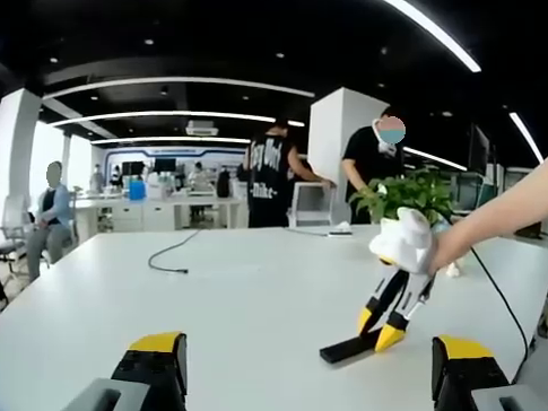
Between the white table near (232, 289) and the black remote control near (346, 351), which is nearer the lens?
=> Out of the black remote control near (346, 351) and the white table near (232, 289), closest to the camera is the black remote control.
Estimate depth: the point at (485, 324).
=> The depth of the point at (485, 324) is 10.5 inches.
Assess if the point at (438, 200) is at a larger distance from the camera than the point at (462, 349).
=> Yes
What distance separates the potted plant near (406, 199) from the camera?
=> The picture puts the potted plant near (406, 199) at a depth of 27.8 inches.
